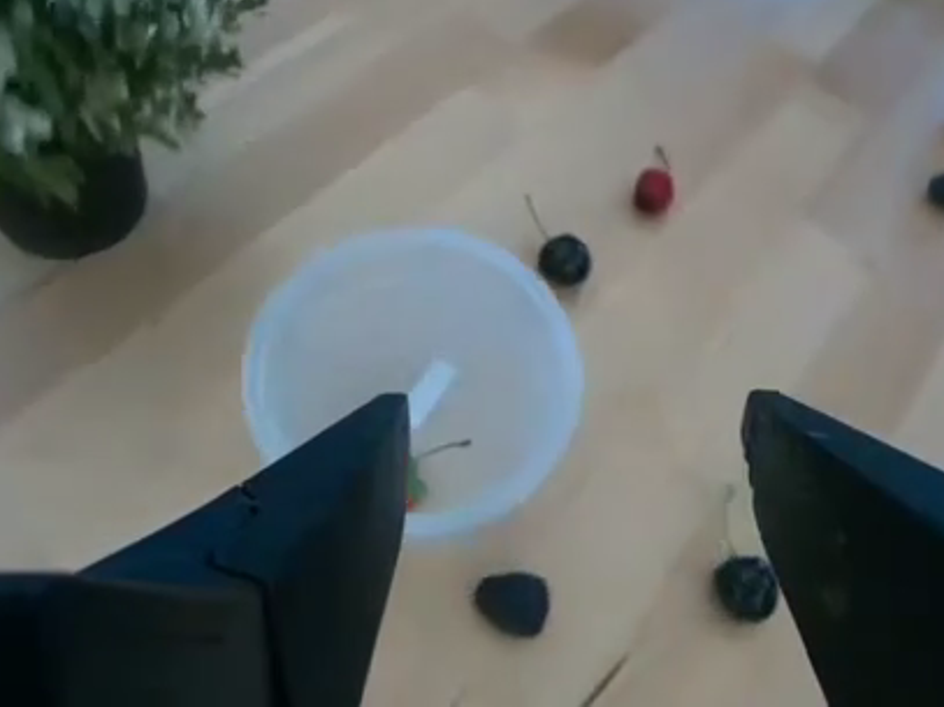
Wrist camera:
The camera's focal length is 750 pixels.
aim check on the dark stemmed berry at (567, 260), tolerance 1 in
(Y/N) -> N.
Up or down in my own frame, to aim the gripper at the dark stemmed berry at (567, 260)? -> Down.
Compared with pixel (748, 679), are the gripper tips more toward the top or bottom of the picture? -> Top.
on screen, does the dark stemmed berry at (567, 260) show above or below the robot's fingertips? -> Above.
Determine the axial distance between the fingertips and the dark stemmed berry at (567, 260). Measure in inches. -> 9.4 in.
